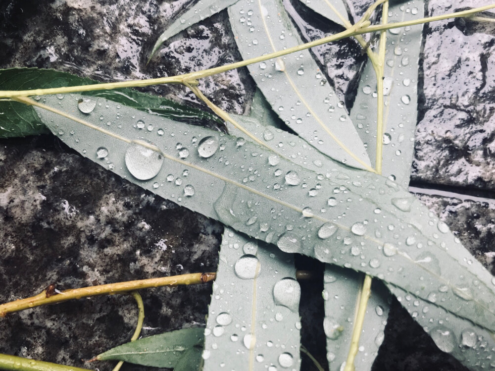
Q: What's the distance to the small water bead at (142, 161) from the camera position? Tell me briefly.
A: Maybe 8 cm.
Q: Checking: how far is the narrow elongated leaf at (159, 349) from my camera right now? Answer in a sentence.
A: I'd say 8 cm.
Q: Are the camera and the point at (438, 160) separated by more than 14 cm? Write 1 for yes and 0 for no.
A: 0
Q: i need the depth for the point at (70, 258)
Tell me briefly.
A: Roughly 9 cm from the viewpoint.
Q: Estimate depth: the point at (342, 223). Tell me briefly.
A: Close to 7 cm.
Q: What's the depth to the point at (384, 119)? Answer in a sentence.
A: I'd estimate 8 cm.
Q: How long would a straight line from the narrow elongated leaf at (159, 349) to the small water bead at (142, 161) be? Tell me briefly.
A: About 3 cm, straight-line.
